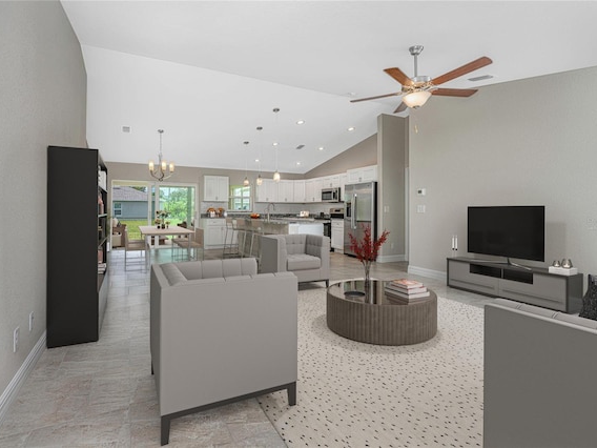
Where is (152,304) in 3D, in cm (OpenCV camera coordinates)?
(-91, 50, 206)

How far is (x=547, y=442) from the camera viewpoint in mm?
1102

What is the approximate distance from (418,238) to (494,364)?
4.92 metres

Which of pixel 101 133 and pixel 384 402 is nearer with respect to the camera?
pixel 384 402

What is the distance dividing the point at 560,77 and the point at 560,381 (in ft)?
14.8

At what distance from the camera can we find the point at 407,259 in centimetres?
791

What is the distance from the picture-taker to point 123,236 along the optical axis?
7.40 meters

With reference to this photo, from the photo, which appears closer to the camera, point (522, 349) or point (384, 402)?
point (522, 349)

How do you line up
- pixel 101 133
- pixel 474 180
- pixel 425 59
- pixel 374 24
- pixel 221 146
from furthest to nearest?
pixel 221 146 → pixel 101 133 → pixel 474 180 → pixel 425 59 → pixel 374 24

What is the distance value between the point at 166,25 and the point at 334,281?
161 inches

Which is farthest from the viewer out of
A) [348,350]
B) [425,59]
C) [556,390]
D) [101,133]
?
[101,133]

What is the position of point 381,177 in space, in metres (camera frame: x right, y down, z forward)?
(1.82, -1.04, 7.51)

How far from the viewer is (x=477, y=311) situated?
3838 millimetres

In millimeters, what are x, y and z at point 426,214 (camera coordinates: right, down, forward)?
(2195, -173, 5848)

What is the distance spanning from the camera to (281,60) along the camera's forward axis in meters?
4.18

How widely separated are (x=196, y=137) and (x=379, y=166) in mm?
4321

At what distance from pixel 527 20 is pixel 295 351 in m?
3.49

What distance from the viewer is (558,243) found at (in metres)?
4.22

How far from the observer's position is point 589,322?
3.53ft

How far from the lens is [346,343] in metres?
2.90

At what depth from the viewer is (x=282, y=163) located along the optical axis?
34.1ft

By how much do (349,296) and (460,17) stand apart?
108 inches

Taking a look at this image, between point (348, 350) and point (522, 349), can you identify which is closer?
point (522, 349)
